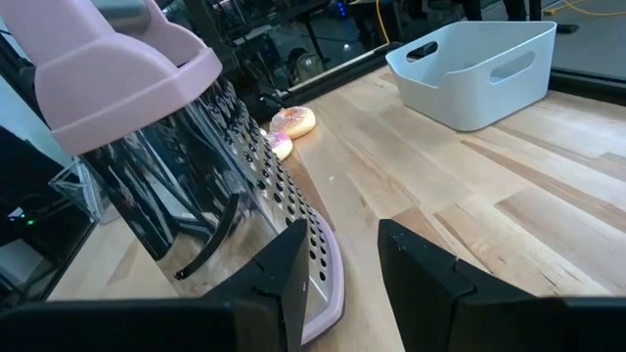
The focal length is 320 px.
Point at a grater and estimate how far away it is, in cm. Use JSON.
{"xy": [147, 113], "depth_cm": 15.4}
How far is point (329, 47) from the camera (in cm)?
350.6
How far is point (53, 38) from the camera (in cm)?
13.7
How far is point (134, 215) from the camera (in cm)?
18.3
